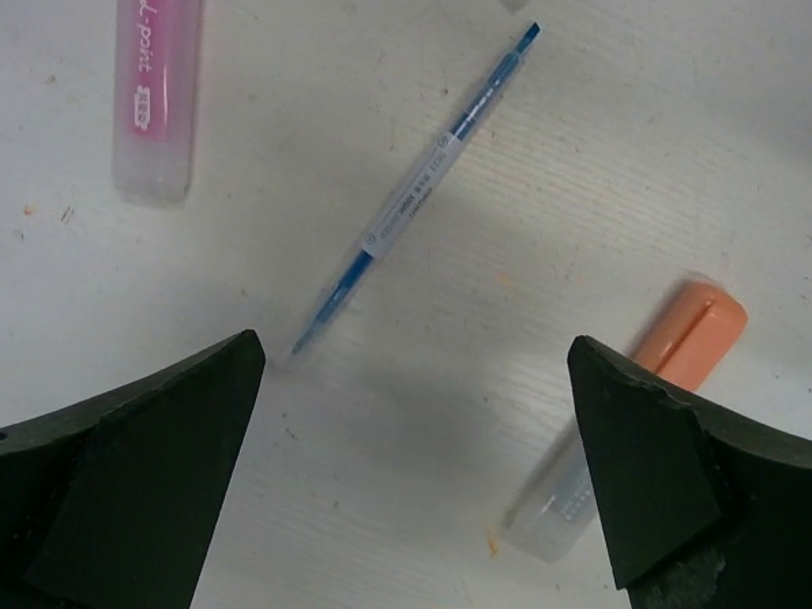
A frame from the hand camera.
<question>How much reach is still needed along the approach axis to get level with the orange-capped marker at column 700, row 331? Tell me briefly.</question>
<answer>2.1 cm along the approach axis.</answer>
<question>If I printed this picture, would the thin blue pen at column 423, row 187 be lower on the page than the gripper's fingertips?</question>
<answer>No.</answer>
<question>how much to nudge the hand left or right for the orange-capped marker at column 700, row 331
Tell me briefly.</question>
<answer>Probably 9.6 cm right.</answer>
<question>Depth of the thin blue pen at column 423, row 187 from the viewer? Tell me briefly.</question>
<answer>It's 18.3 cm away.</answer>
